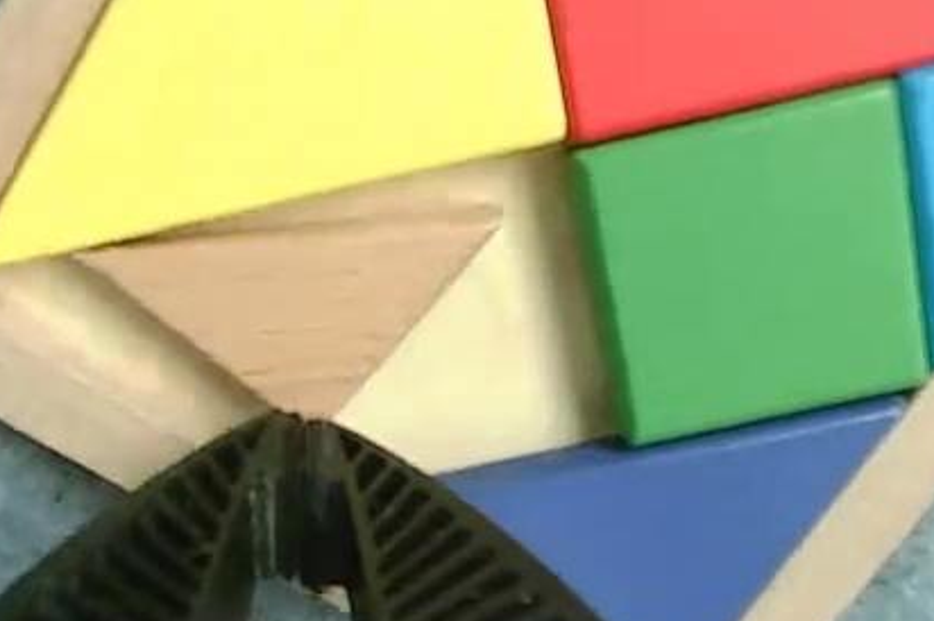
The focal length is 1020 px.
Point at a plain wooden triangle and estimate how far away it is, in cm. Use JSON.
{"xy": [302, 307], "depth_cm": 11.6}
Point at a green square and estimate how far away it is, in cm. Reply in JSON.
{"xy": [751, 254], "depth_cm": 11.3}
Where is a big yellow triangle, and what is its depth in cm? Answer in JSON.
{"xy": [323, 23], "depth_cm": 10.8}
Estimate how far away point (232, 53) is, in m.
0.109
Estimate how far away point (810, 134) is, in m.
0.110
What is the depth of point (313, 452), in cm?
11.6
